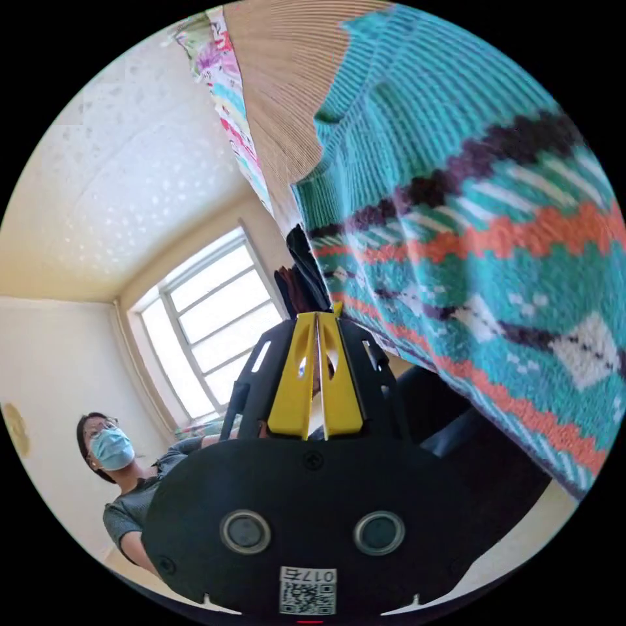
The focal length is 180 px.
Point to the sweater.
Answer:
[469, 222]

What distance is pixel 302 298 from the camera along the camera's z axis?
0.935 metres

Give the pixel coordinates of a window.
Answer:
(208, 326)

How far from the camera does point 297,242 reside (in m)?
0.630

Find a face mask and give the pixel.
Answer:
[111,450]
